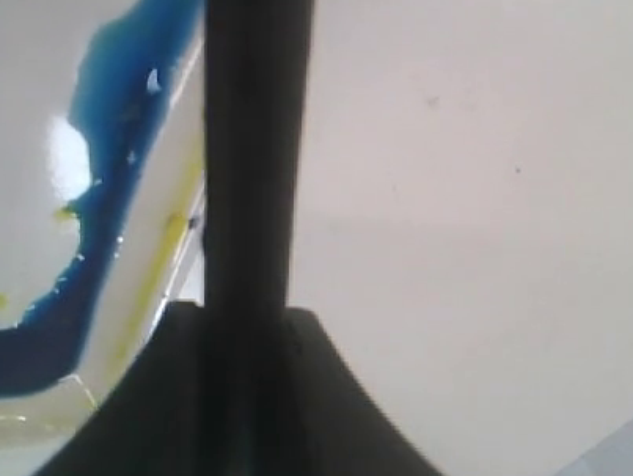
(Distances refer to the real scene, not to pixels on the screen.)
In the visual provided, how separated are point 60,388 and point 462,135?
13.1cm

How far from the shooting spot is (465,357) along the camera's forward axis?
12.02 inches

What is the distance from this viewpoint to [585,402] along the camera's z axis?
391 mm

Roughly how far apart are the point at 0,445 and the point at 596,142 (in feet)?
0.633

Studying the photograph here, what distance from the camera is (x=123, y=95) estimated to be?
149mm

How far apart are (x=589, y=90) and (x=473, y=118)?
0.032 metres

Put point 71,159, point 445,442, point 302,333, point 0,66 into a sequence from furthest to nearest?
point 445,442, point 71,159, point 0,66, point 302,333

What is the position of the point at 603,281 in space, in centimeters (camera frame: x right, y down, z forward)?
(10.4, 1.6, 29.5)

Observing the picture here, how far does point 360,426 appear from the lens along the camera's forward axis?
88 millimetres

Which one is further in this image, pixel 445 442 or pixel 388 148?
pixel 445 442

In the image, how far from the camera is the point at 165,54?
0.146 meters

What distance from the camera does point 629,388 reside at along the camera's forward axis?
0.396 meters

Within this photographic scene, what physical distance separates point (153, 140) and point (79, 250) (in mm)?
37

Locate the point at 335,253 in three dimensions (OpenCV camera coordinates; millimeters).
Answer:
(5, 4, 221)

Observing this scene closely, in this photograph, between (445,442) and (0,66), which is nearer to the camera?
(0,66)

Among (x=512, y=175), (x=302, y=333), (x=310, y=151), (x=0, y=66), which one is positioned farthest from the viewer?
(x=512, y=175)

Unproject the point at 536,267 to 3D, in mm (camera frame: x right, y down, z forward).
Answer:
(73, 10, 269)

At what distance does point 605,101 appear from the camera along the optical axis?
0.209m

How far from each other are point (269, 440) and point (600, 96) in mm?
138

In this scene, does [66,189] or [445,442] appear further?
[445,442]

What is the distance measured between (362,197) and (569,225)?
84 millimetres

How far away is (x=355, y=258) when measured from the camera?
0.226m

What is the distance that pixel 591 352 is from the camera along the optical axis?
0.344 metres
